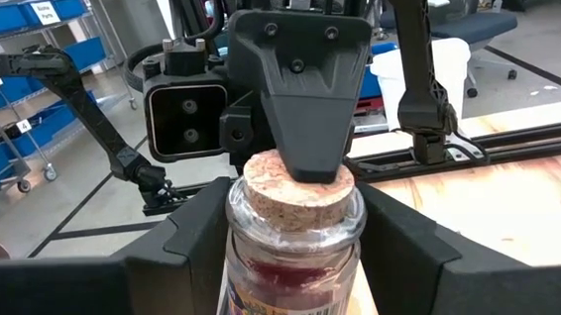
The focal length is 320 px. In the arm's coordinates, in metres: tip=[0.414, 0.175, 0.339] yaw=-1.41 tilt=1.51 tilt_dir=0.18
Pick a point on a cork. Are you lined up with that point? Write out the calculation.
Cork: at (275, 191)
Going straight down, the gripper lands at: (293, 193)
Gap right in the picture ≈ -0.002 m
Gap up in the picture ≈ -0.023 m
Picture right, in the arm's axes = (cos(yaw), sin(yaw)) = (cos(-1.41), sin(-1.41)) = (0.160, -0.987)
Picture up, in the arm's axes = (-sin(yaw), cos(yaw)) = (0.987, 0.160)
Move = gap right * picture right + gap up * picture up = -0.002 * (0.160, -0.987) + (-0.023) * (0.987, 0.160) = (-0.023, -0.002) m
Target = tip + move = (0.414, 0.175) + (-0.023, -0.002) = (0.391, 0.173) m
Length of the move = sqrt((-0.023)^2 + (-0.002)^2) = 0.023 m
Lined up (within 0.02 m)? 0.023 >= 0.02, so no
